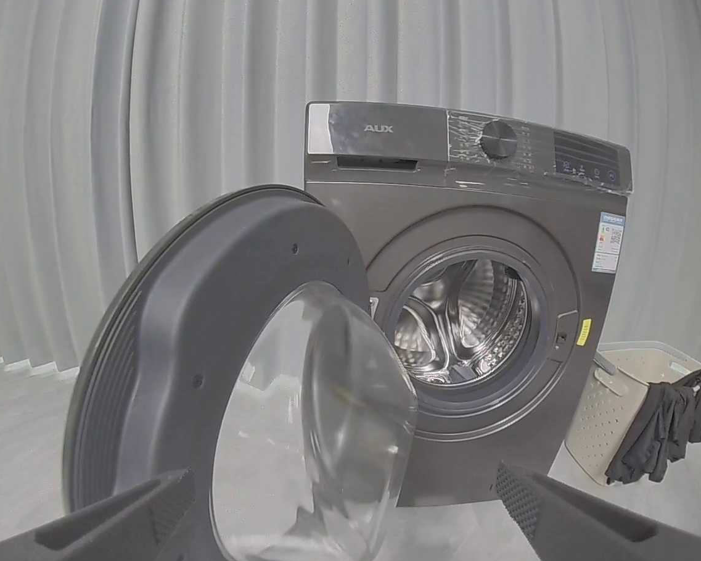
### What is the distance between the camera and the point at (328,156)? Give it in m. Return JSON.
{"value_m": 0.466}

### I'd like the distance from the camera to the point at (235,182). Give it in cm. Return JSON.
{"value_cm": 96.6}

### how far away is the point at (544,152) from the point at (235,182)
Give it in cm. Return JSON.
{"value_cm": 84.9}

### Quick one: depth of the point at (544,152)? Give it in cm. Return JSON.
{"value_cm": 46.5}

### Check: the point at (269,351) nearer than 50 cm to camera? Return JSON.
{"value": true}

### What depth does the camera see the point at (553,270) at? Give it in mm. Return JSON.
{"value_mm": 522}

